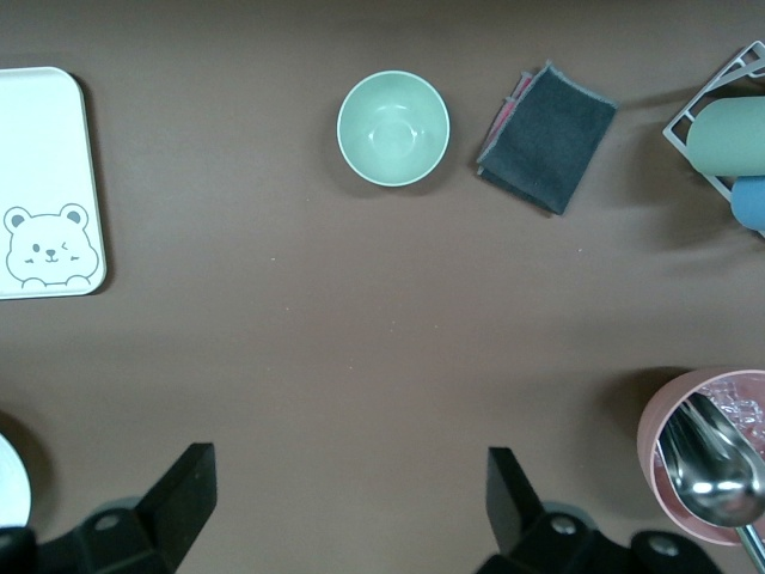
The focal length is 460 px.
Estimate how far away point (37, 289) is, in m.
0.574
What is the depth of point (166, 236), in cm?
56.6
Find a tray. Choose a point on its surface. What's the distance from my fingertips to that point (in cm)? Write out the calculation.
Where the fingertips would meet: pixel (355, 457), depth ~ 16.4 cm
Tray: pixel (51, 242), depth ~ 56.7 cm
Ahead = object depth - fingertip depth = 56.7 - 16.4 = 40.3 cm
Right of the fingertips ~ -40.1 cm
Down from the fingertips ~ -11.8 cm
Distance = sqrt(ahead**2 + right**2 + down**2) = sqrt(40.3**2 + (-40.1)**2 + (-11.8)**2) = 58.1 cm
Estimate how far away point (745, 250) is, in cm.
55.4
